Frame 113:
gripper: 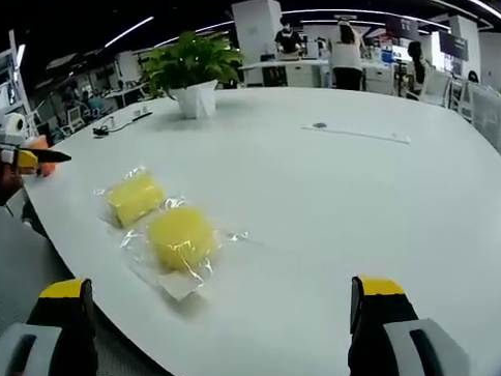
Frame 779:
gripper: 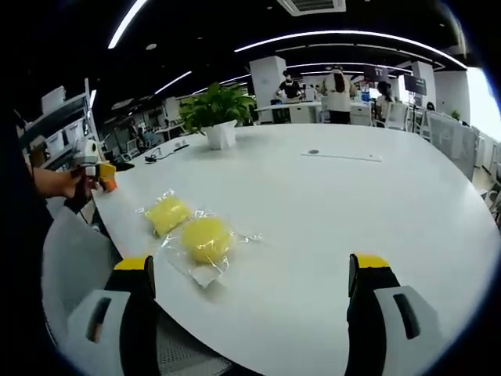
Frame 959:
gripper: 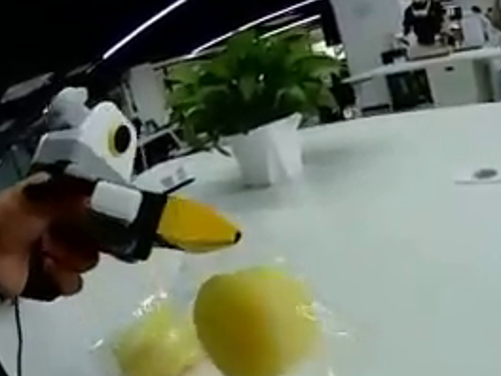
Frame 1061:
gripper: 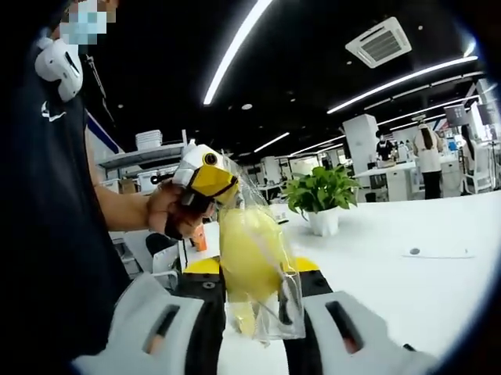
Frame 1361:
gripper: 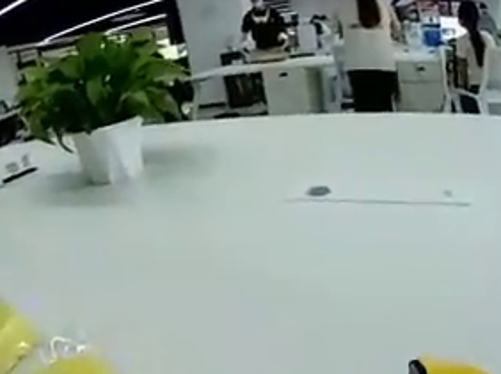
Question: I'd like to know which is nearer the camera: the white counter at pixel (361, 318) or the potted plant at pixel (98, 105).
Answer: The white counter

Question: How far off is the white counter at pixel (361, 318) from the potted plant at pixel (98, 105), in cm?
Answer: 60.9 centimeters

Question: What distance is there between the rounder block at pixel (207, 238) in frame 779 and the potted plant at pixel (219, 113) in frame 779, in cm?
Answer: 62.0 centimeters

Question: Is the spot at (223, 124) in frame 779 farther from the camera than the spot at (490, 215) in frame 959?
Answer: Yep

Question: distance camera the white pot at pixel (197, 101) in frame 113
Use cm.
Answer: 71.4 centimeters

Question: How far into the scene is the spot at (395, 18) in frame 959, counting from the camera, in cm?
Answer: 506.7 centimeters

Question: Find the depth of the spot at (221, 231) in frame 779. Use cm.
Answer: 24.1 centimeters

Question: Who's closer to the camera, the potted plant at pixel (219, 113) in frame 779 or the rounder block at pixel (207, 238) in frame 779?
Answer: The rounder block

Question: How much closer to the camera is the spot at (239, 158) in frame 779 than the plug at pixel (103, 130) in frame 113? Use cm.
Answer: 24.1 centimeters

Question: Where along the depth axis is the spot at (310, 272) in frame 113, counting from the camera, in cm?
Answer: 21.9 centimeters

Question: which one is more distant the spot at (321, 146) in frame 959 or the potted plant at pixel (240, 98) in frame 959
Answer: The spot at (321, 146) in frame 959

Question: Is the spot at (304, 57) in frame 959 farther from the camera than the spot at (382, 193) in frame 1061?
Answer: Nope

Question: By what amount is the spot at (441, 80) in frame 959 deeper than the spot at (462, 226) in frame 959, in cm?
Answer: 248.1 centimeters

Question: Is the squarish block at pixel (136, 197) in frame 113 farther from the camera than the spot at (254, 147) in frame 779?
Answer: Nope

